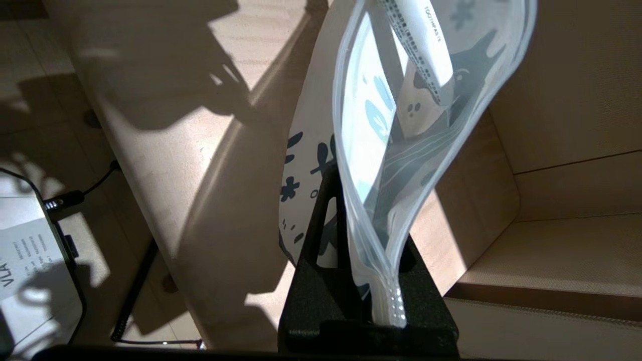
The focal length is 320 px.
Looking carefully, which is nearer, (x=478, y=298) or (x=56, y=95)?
(x=478, y=298)

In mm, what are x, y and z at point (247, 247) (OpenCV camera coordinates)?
(-46, 40, 188)

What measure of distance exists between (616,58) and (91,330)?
1038 millimetres

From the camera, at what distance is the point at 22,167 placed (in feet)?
2.399

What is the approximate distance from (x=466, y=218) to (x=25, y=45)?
106.4 cm

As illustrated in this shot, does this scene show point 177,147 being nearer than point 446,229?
Yes

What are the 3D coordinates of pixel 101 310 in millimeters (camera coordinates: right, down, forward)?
(-539, 314, 757)

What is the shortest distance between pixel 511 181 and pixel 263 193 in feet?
1.028

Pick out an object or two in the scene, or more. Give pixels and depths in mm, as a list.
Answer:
- bag [421, 40]: 96 mm

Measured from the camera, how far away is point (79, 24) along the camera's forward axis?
0.566 feet

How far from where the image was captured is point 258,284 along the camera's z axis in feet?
0.618

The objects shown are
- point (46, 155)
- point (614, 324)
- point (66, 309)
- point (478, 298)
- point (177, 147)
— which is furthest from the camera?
point (46, 155)

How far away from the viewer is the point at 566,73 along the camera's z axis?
31.3 centimetres

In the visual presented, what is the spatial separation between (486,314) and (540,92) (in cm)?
23.3

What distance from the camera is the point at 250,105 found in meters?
0.205

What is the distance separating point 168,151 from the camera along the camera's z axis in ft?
0.584

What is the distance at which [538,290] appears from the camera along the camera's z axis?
23.6 centimetres

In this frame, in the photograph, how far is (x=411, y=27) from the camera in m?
0.095
